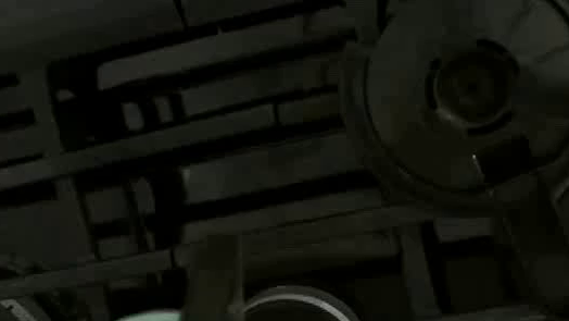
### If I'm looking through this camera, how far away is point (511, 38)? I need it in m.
0.299 meters.

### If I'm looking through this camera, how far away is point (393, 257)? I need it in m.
0.359 meters.

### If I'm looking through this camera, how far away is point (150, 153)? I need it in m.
0.374 meters.

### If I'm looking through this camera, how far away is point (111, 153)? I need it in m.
0.358 meters.

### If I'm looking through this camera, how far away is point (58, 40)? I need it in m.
0.345 meters.

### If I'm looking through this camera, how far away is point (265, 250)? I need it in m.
0.373 meters.

